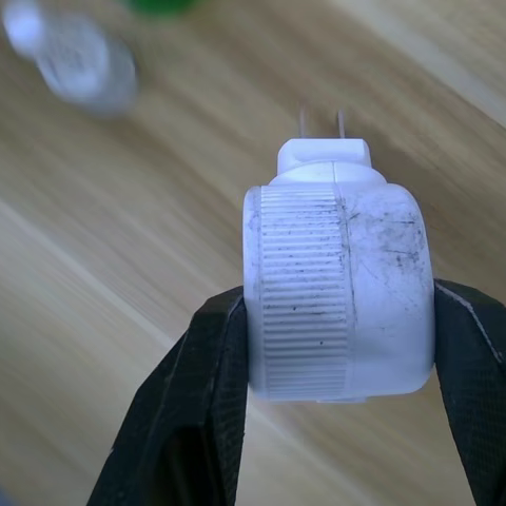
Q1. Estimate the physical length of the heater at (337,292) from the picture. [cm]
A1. Roughly 6.7 cm.

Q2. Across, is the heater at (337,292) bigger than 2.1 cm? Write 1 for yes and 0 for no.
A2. 1

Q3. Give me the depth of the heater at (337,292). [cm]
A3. Somewhere near 8.6 cm.

